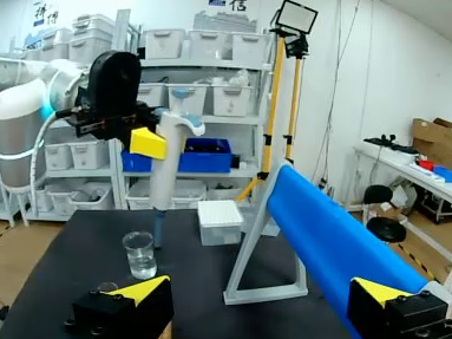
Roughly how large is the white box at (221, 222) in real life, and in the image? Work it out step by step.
True span ≈ 10.9 cm
Edges: (199, 224), (244, 220)
Apparent span = sqrt((244 - 199)^2 + (224 - 220)^2) = 45 px
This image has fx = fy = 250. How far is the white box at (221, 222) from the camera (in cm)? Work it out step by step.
Depth = focal length * true span / apparent span = 250 * 10.9 / 45 = 60.6 cm
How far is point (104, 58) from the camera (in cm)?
22.1
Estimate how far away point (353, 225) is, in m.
0.199
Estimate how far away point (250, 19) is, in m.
1.955
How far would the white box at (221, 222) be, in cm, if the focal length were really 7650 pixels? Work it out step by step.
Depth = focal length * true span / apparent span = 7650 * 10.9 / 45 = 1853.0 cm
